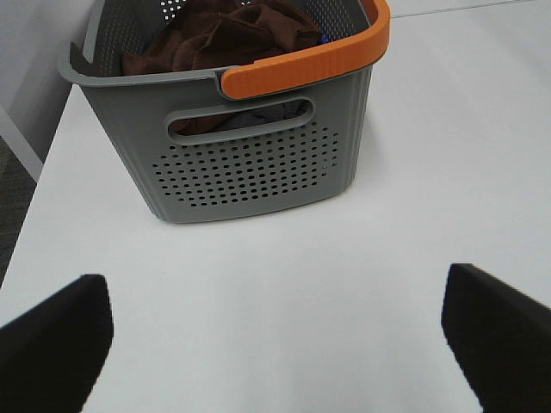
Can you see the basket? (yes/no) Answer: Yes.
